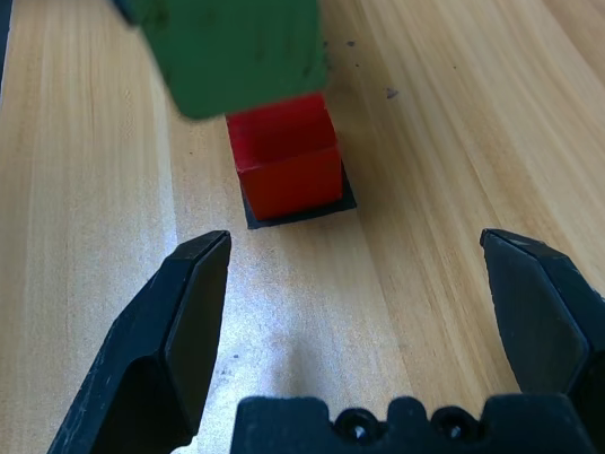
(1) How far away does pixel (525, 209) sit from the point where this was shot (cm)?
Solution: roughly 19.0 cm
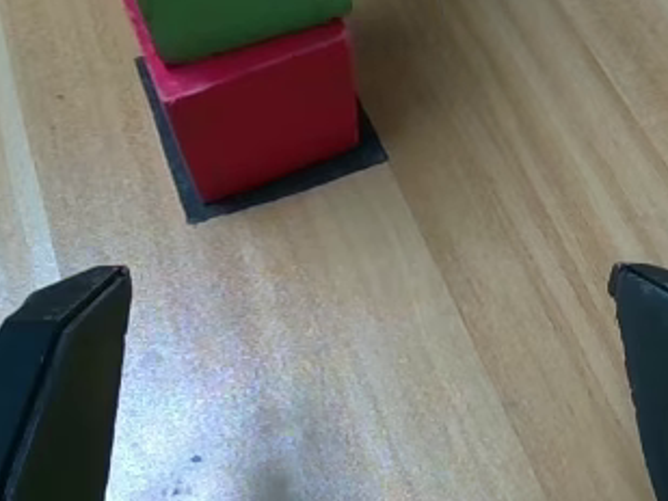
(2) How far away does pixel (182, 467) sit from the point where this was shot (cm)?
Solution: roughly 16.9 cm
